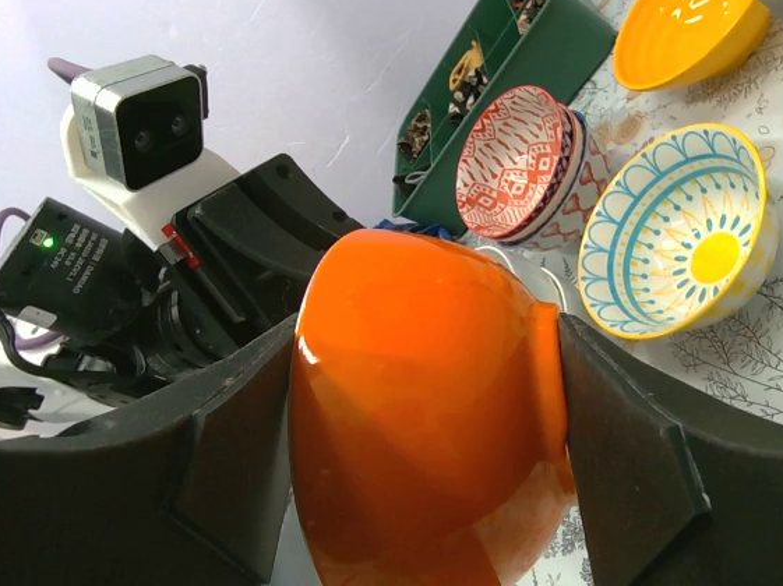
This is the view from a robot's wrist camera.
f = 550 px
- tool tip to the red-patterned bowl at column 512, row 161 along axis: 281mm
- forward reach from the gripper tips to the yellow-rimmed bowl at column 695, row 24: 300mm
- the red-patterned bowl at column 512, row 161 lateral offset from the fingertips: Right: 62mm
